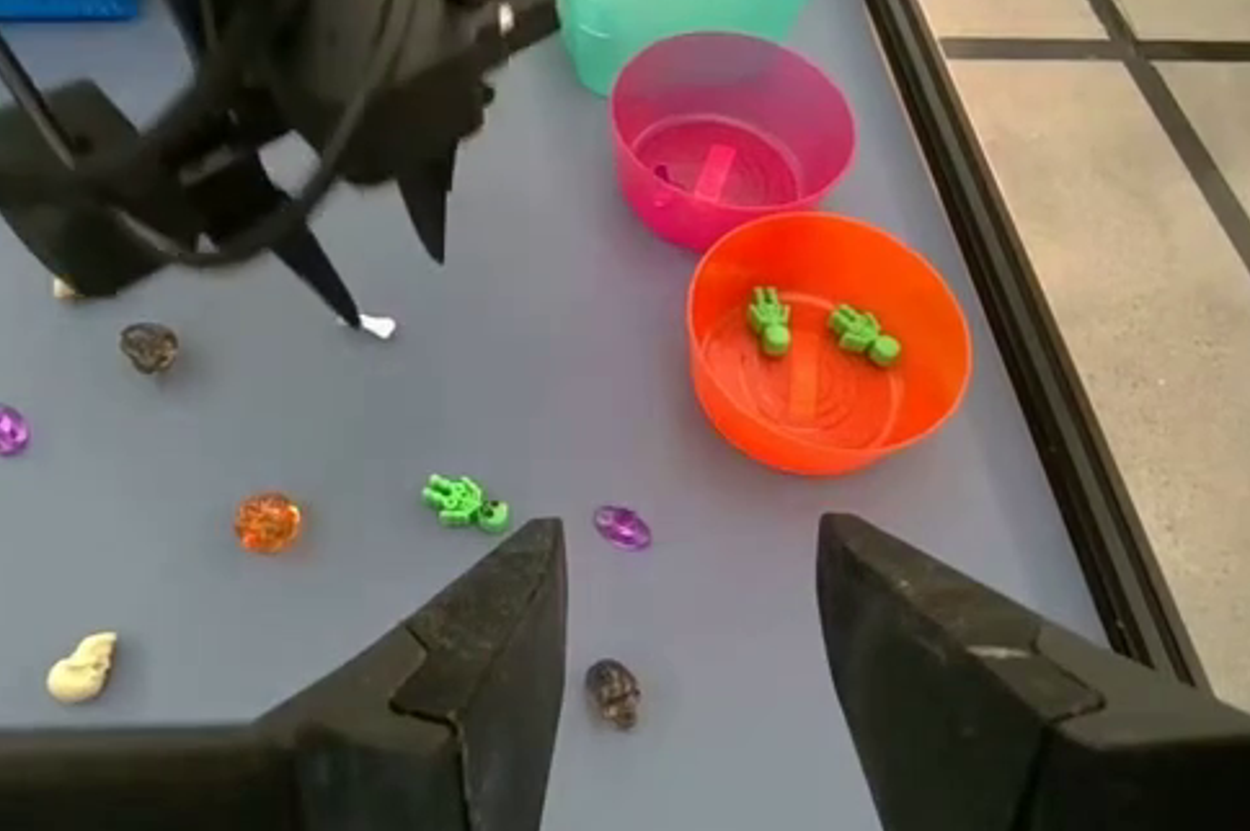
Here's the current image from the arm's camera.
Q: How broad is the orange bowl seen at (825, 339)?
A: Approx. 11.7 centimeters
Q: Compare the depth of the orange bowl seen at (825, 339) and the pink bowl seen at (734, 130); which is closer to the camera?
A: The orange bowl
